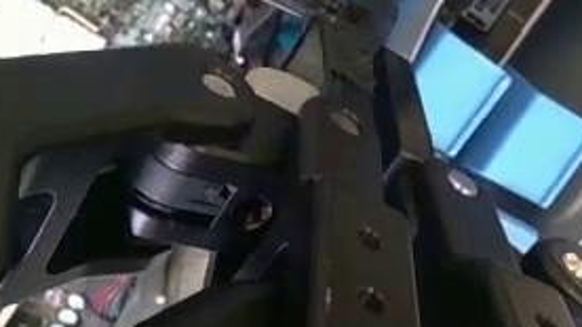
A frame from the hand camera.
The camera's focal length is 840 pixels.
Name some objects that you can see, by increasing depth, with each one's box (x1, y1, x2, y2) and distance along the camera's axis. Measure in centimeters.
1. blue plastic latch: [415, 25, 512, 154], 20.8 cm
2. blue plastic latch: [498, 211, 540, 253], 22.0 cm

